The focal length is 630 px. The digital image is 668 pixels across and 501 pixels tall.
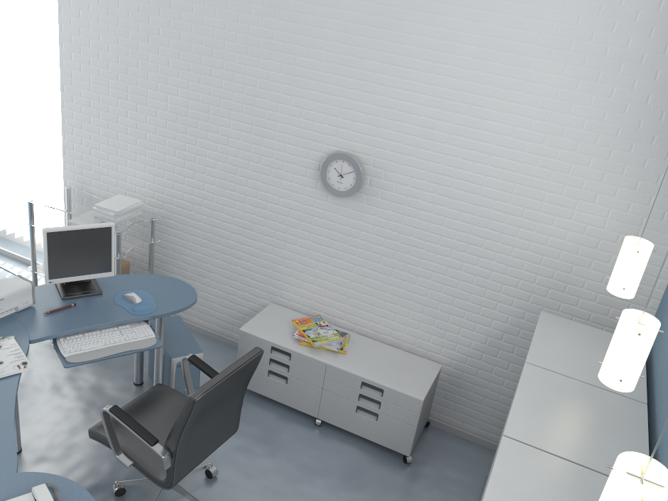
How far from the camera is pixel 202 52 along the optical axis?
3979mm

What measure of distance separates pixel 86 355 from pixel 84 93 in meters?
2.18

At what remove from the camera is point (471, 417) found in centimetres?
405

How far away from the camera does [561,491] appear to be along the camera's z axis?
215cm

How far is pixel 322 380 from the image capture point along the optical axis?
12.6 feet

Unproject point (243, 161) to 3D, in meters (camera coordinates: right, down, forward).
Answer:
(-0.60, -0.58, 4.12)

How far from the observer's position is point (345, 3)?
3.50 meters

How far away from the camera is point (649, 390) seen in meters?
2.91

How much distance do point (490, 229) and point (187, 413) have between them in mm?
1946

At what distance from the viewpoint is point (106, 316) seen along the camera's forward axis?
3.41 m

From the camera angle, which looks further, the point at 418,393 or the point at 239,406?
the point at 418,393

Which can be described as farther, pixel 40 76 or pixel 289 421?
pixel 40 76

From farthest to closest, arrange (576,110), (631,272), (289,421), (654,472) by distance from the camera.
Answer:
(289,421), (576,110), (631,272), (654,472)

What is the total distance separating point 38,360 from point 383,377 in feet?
7.52

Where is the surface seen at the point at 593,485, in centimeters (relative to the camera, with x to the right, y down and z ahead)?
(90, 82, 220)

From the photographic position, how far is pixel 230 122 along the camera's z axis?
13.3 feet

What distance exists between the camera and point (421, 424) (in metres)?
3.85

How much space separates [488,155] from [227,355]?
7.63ft

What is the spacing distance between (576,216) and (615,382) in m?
1.45

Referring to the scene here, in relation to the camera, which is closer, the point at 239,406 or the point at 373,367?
the point at 239,406

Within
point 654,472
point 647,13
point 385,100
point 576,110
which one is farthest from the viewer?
point 385,100

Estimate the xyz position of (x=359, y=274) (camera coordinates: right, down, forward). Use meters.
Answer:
(0.16, 0.16, 4.04)

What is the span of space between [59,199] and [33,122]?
0.84 m
